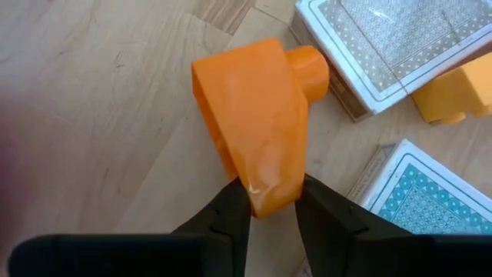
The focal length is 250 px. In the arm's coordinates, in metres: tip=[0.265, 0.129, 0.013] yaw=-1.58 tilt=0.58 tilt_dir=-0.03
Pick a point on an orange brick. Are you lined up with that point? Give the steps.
Orange brick: at (254, 123)
Where the gripper would land: (271, 183)
Error right in the image ≈ -0.008 m
Error up in the image ≈ 0.021 m
Image right, in the arm's axes = (cos(yaw), sin(yaw)) = (cos(-1.58), sin(-1.58)) = (-0.009, -1.000)
Image up, in the arm's axes = (-sin(yaw), cos(yaw)) = (1.000, -0.009)
Move = error right × image right + error up × image up = -0.008 × (-0.009, -1.000) + 0.021 × (1.000, -0.009) = (0.021, 0.008) m
New position = tip + move = (0.265, 0.129) + (0.021, 0.008) = (0.286, 0.137) m
Distance to move = √(0.021² + 0.008²) = 0.022 m
Lined up (within 0.02 m)? 0.022 ≥ 0.02, so no
